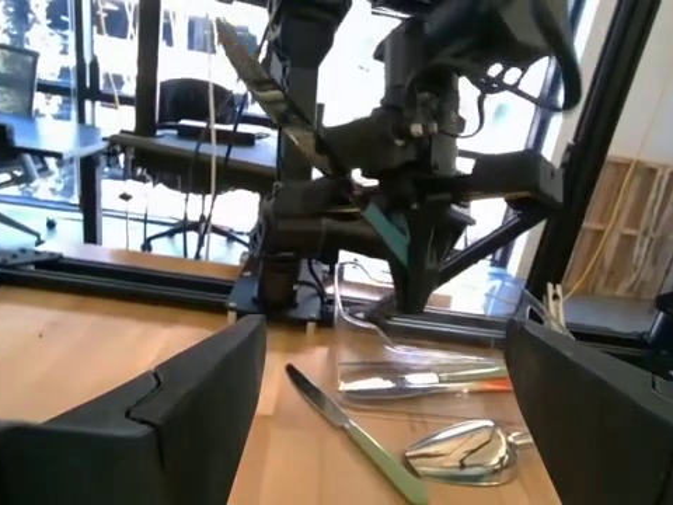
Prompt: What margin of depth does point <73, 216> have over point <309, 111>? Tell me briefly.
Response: 2549 mm farther.

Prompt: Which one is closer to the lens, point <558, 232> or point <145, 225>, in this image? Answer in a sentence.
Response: The nearer one is point <558, 232>.

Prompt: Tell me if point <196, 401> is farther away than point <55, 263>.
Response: Nope.

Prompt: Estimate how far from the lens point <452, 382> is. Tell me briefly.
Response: 549 mm or so.

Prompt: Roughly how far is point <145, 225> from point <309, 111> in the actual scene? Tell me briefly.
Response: 2604 mm

